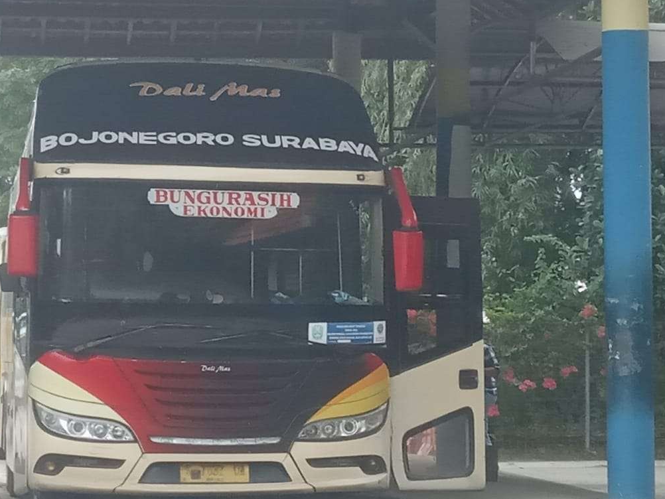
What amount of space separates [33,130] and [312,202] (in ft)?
7.29

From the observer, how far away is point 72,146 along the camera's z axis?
11058mm

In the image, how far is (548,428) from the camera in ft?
75.5

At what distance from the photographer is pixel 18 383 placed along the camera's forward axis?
12103 millimetres

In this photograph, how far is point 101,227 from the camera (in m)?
10.8

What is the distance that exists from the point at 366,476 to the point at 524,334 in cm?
1252

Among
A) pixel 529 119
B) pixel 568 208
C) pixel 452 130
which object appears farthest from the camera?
pixel 568 208

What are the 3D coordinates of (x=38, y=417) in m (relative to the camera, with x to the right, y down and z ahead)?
(-2.08, 1.18, 10.70)

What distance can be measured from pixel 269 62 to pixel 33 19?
6.15m

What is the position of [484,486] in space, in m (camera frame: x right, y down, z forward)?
(1.28, 2.00, 12.68)

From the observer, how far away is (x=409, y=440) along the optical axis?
39.1 ft

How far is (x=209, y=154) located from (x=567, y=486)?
5.60 metres

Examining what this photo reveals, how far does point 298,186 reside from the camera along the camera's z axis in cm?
1114

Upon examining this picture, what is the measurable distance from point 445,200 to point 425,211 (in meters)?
0.23

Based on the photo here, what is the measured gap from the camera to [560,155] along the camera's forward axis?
26.8 meters

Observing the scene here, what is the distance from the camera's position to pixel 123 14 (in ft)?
61.5

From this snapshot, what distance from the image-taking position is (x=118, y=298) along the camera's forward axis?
10.7 m

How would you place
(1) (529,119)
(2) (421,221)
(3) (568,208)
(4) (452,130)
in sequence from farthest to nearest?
(3) (568,208), (1) (529,119), (4) (452,130), (2) (421,221)

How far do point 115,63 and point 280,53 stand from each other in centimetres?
918

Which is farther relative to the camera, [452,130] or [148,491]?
[452,130]

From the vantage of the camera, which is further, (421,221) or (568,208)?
(568,208)

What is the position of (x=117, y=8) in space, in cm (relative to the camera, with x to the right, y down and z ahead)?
(-264, -296, 1877)
